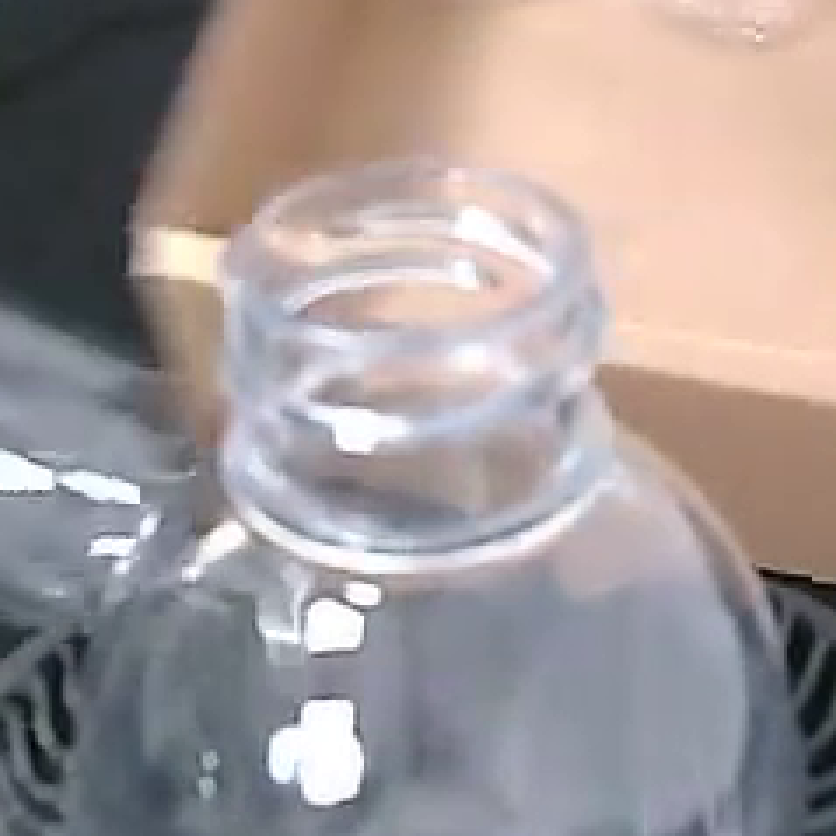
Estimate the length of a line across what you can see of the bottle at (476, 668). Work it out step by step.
Real size ≈ 4.4 cm
Opposite edges: (99, 668), (778, 668)
Apparent size = 778 - 99 = 679 px
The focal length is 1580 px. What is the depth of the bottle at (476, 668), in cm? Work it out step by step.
Distance = focal length * real size / apparent size = 1580 * 4.4 / 679 = 10.2 cm
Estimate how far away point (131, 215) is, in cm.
25.4
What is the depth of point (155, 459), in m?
0.234
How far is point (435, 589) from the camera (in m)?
0.094
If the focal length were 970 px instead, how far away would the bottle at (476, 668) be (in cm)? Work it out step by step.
Distance = focal length * real size / apparent size = 970 * 4.4 / 679 = 6.3 cm
